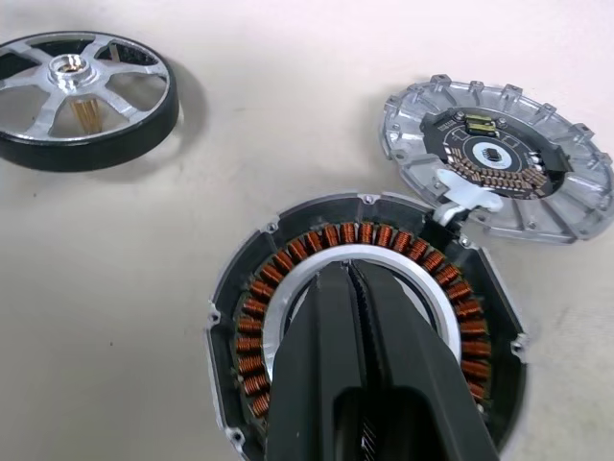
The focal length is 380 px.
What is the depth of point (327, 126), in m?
0.171
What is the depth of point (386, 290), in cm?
7.6
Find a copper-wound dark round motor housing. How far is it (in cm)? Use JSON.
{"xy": [448, 278], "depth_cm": 12.2}
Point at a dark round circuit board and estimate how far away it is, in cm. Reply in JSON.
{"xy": [495, 151], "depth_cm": 15.0}
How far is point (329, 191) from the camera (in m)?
0.158
